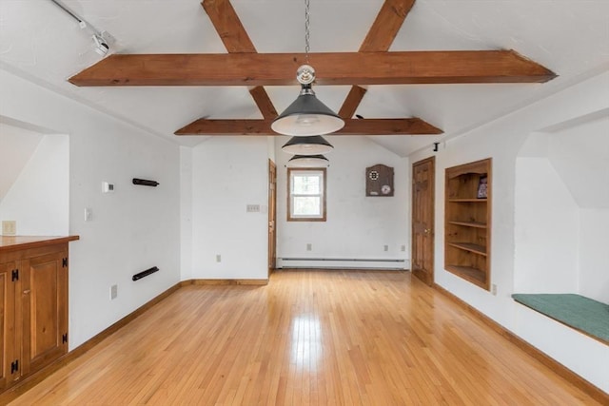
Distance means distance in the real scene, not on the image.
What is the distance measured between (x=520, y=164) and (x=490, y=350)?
6.04ft

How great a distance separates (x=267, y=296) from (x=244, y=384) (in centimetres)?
222

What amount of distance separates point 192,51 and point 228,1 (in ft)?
2.10

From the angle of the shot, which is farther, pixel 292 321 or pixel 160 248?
pixel 160 248

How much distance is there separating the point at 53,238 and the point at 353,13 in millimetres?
3189

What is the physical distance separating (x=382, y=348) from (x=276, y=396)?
1.19 m

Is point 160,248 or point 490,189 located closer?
point 490,189

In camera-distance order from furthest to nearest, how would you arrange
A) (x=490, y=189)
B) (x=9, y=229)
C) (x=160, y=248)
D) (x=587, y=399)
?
(x=160, y=248), (x=490, y=189), (x=9, y=229), (x=587, y=399)

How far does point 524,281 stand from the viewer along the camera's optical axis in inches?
121

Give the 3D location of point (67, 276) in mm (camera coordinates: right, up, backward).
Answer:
(-2087, -644, -2668)

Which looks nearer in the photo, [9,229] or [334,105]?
[9,229]

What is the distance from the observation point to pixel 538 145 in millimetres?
2943

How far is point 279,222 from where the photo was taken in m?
6.43

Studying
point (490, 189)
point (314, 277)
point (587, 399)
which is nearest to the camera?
point (587, 399)

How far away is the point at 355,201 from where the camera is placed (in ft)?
20.9

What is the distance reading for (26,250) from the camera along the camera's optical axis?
228 cm

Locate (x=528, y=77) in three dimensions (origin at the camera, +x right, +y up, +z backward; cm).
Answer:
(171, 96, -232)

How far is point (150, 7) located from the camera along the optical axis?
2.15m

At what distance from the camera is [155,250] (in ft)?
13.9

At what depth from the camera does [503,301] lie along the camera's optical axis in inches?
128

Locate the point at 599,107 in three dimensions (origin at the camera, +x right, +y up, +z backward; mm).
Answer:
(2129, 686, -2188)

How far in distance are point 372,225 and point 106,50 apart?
5271 mm

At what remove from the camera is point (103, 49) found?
7.22ft
